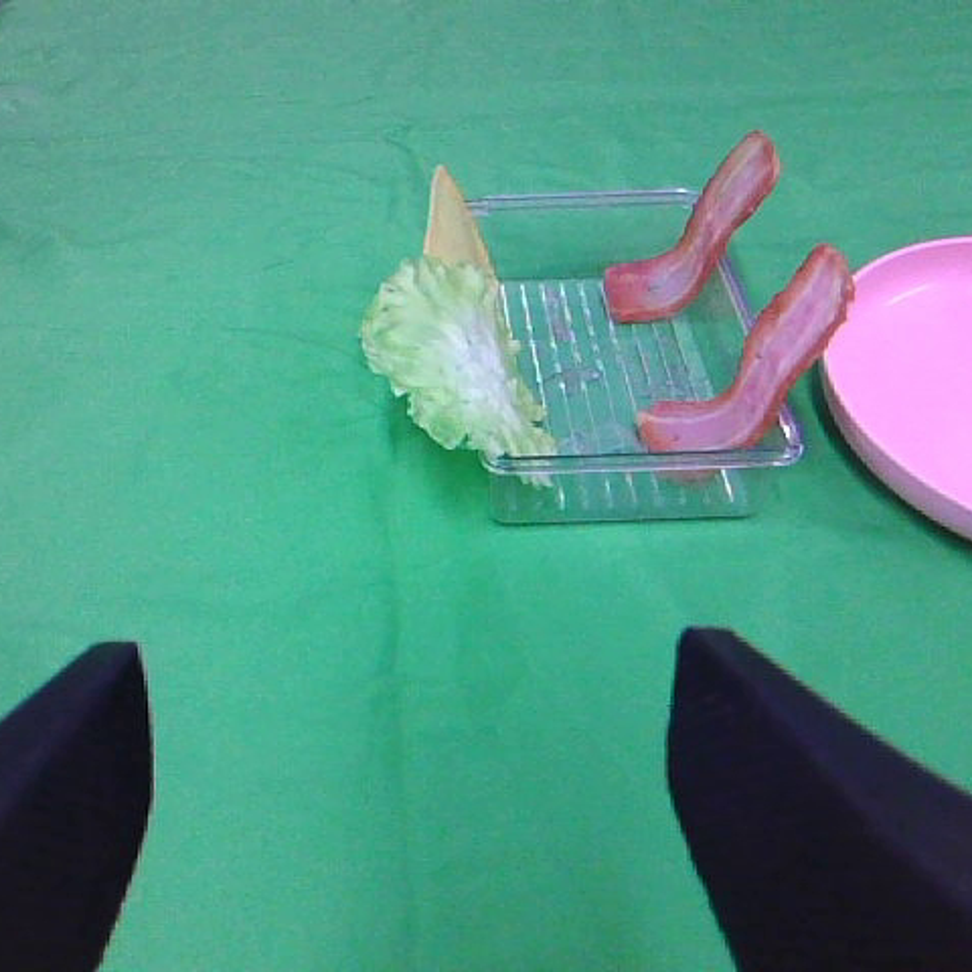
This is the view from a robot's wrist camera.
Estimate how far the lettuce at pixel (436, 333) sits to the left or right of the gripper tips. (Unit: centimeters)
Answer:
Roughly 2.0 centimeters to the right for the lettuce at pixel (436, 333).
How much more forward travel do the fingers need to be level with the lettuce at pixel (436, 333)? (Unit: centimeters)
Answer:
About 32.8 centimeters, forward only.
